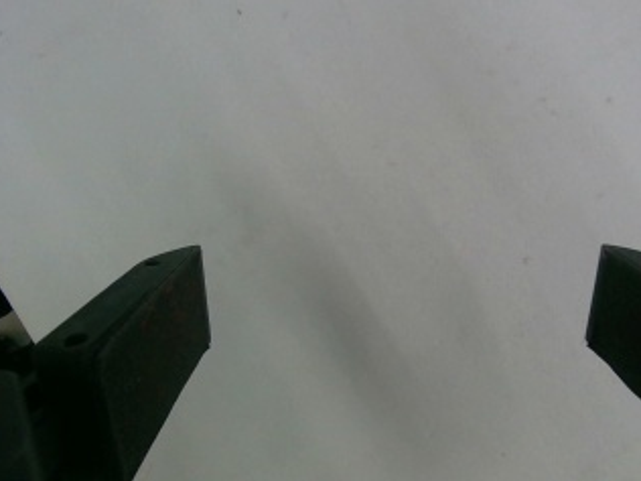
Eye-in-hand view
How far into the scene is the spot at (x=234, y=425), counting from the camera? (Unit: cm)
16.1 cm.
How much distance separates the camera from the spot at (x=441, y=408)? (Unit: cm)
15.5 cm.
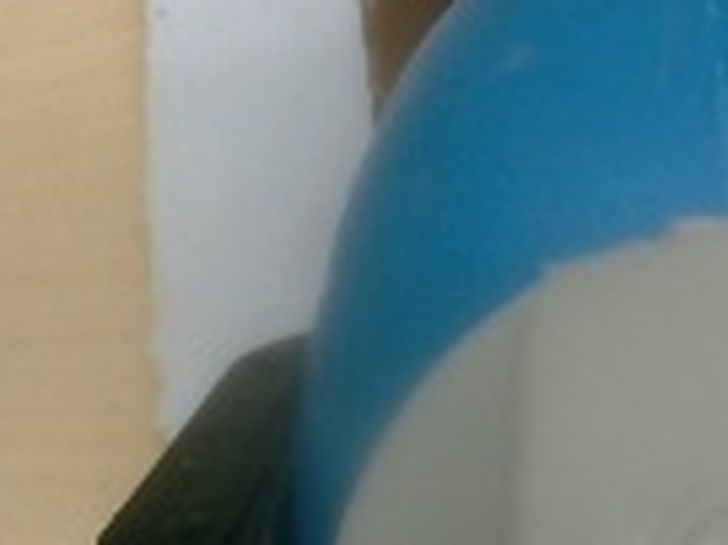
How far into the scene is the spot at (x=223, y=526), counting from the camera? (Unit: cm)
7.6 cm.
How much distance separates the camera from the spot at (x=105, y=142)? (Unit: cm)
44.0 cm.
